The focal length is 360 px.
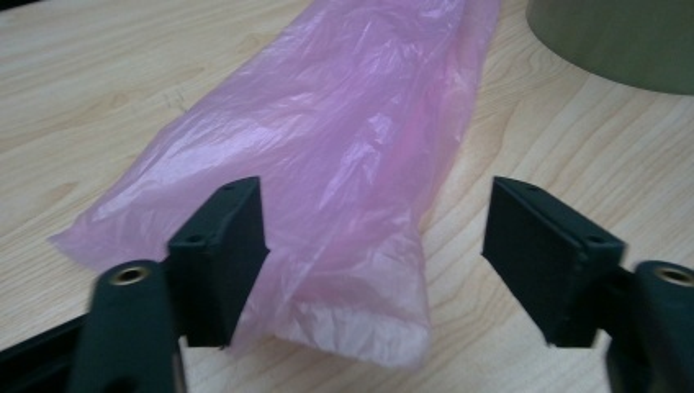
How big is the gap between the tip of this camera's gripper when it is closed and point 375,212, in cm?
6.3

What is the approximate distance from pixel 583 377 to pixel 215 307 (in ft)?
0.448

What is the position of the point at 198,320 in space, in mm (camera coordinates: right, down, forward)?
(-31, 26, 75)

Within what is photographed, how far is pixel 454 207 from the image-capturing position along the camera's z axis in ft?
0.585

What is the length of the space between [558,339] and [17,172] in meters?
0.268

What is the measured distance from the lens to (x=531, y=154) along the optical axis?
198 millimetres

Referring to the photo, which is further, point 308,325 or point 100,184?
point 100,184

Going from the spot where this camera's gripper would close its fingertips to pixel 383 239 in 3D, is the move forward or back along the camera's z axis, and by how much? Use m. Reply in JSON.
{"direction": "forward", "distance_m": 0.053}

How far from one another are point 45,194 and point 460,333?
0.222 m

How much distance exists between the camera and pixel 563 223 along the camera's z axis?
76 mm

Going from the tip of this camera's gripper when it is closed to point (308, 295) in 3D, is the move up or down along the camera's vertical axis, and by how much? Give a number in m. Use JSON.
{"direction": "down", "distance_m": 0.035}

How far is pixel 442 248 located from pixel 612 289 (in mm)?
96

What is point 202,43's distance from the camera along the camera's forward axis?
0.277m

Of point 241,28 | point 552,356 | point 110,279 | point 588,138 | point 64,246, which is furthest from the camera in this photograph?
point 241,28

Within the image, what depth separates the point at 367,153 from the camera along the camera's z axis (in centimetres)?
20.1

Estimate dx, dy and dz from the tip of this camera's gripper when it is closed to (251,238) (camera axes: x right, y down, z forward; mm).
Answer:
(-35, 3, -19)

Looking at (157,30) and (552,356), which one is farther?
(157,30)

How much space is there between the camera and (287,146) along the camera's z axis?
0.664 feet

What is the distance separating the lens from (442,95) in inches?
9.07

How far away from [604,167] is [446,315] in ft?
0.413

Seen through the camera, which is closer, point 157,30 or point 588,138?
point 588,138

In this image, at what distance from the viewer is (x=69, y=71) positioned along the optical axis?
25.8 centimetres

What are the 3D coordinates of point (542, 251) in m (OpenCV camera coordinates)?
(0.044, 0.012, 0.080)

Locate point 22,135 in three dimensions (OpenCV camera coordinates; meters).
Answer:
(-0.202, -0.038, 0.219)

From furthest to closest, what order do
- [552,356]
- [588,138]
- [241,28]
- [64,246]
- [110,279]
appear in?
1. [241,28]
2. [588,138]
3. [64,246]
4. [552,356]
5. [110,279]

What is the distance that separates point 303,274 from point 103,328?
10.1cm

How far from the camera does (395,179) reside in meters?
0.190
